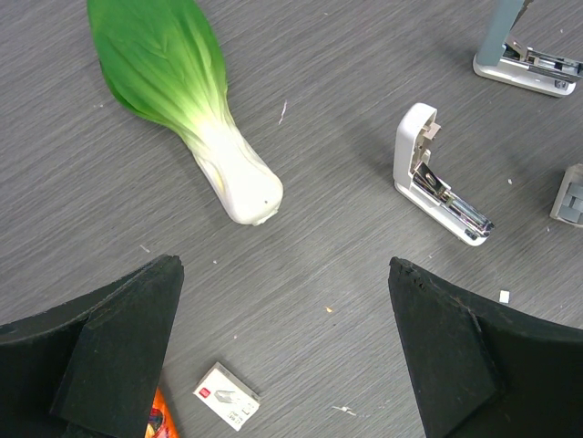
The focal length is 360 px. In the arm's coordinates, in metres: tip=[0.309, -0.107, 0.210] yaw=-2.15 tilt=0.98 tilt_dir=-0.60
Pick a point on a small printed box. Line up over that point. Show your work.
Small printed box: pixel (223, 392)
Where the gripper would land: (278, 261)
Gap right in the picture ≈ -0.050 m
Gap up in the picture ≈ -0.116 m
Picture right, in the arm's axes = (cos(yaw), sin(yaw)) = (cos(-2.15), sin(-2.15)) = (-0.547, -0.837)
Picture up, in the arm's axes = (-sin(yaw), cos(yaw)) = (0.837, -0.547)
Move = gap right · picture right + gap up · picture up = -0.050 · (-0.547, -0.837) + (-0.116) · (0.837, -0.547) = (-0.070, 0.105) m
Goal = tip + move = (0.309, -0.107) + (-0.070, 0.105) = (0.239, -0.002) m
Distance to move = √((-0.070)² + 0.105²) = 0.126 m
Already lined up (within 0.02 m)? 0.126 ≥ 0.02, so no
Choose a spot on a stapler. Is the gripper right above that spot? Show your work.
Stapler: pixel (417, 182)
Where the gripper would land: (278, 261)
Gap right in the picture ≈ 0.124 m
Gap up in the picture ≈ 0.069 m
Picture right, in the arm's axes = (cos(yaw), sin(yaw)) = (cos(-2.15), sin(-2.15)) = (-0.547, -0.837)
Picture up, in the arm's axes = (-sin(yaw), cos(yaw)) = (0.837, -0.547)
Move = gap right · picture right + gap up · picture up = 0.124 · (-0.547, -0.837) + 0.069 · (0.837, -0.547) = (-0.010, -0.142) m
Goal = tip + move = (0.309, -0.107) + (-0.010, -0.142) = (0.299, -0.249) m
Distance to move = √((-0.010)² + (-0.142)²) = 0.142 m
Lined up (within 0.02 m)? 0.142 ≥ 0.02, so no
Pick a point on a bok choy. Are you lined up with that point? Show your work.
Bok choy: pixel (157, 46)
Where the gripper would land: (278, 261)
Gap right in the picture ≈ -0.099 m
Gap up in the picture ≈ 0.171 m
Picture right, in the arm's axes = (cos(yaw), sin(yaw)) = (cos(-2.15), sin(-2.15)) = (-0.547, -0.837)
Picture up, in the arm's axes = (-sin(yaw), cos(yaw)) = (0.837, -0.547)
Move = gap right · picture right + gap up · picture up = -0.099 · (-0.547, -0.837) + 0.171 · (0.837, -0.547) = (0.197, -0.011) m
Goal = tip + move = (0.309, -0.107) + (0.197, -0.011) = (0.506, -0.118) m
Distance to move = √(0.197² + (-0.011)²) = 0.197 m
Lined up (within 0.02 m)? 0.197 ≥ 0.02, so no
